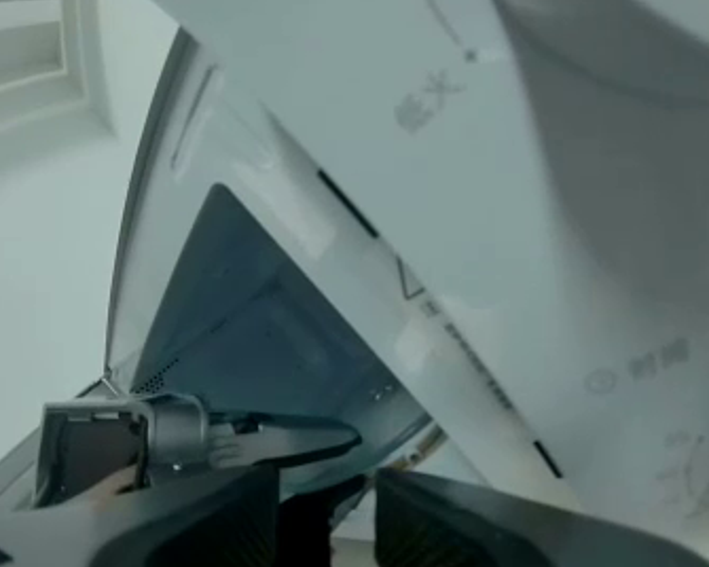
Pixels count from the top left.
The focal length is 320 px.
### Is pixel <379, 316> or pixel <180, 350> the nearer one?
Pixel <379, 316>.

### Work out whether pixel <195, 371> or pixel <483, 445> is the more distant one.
Pixel <195, 371>.

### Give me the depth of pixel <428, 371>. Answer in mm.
93 mm.

